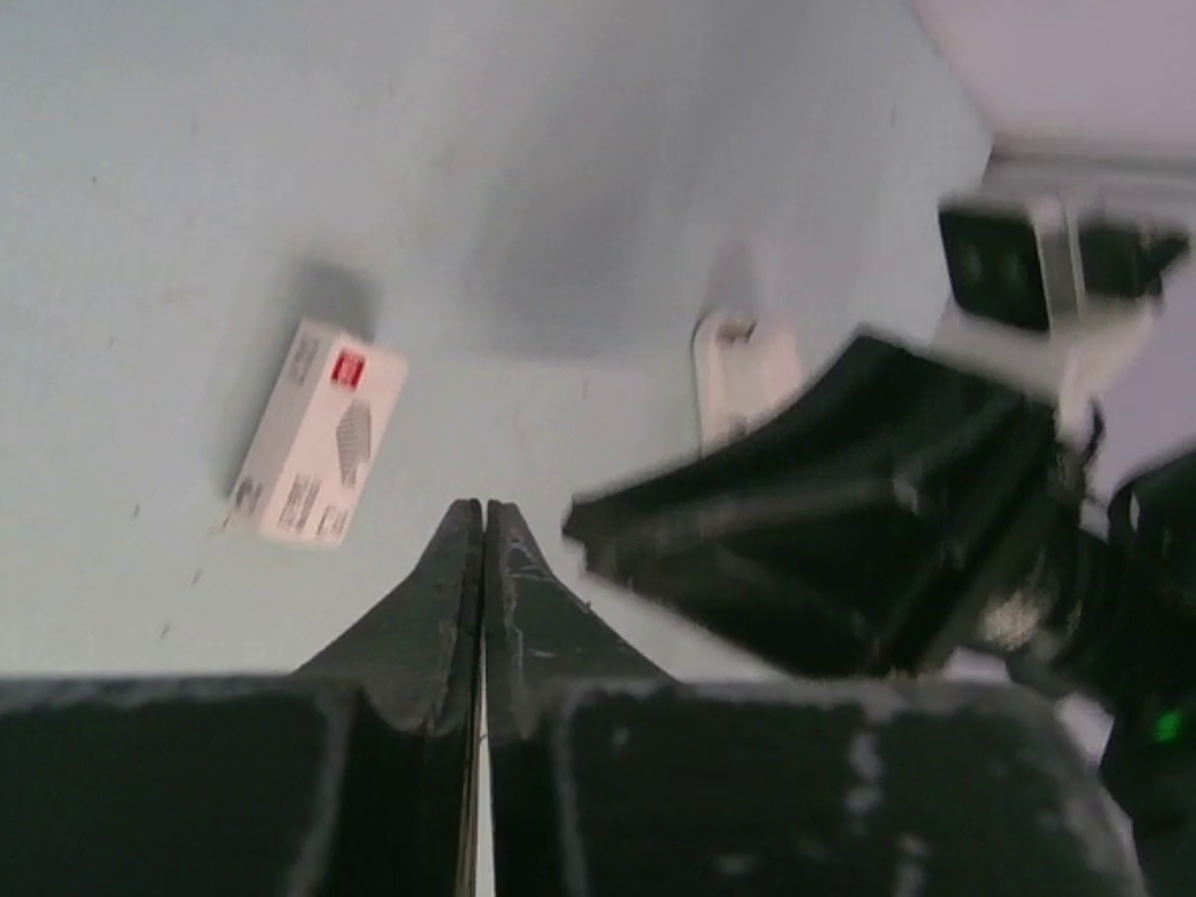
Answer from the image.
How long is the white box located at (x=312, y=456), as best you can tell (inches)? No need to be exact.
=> 2 in.
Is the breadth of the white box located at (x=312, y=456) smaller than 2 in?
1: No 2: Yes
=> 2
